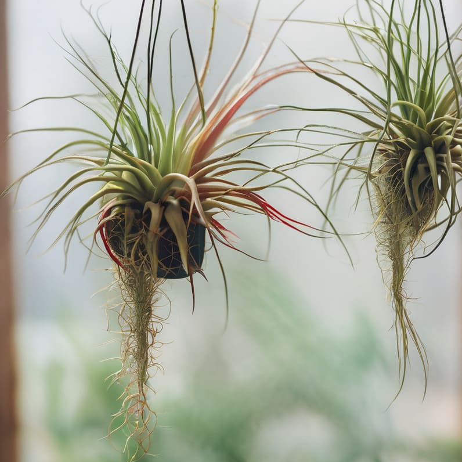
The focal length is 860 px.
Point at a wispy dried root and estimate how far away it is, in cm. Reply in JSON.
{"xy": [399, 245], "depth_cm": 63.4}
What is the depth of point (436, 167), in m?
0.617
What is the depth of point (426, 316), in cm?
120.1
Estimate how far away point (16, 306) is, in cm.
108.3
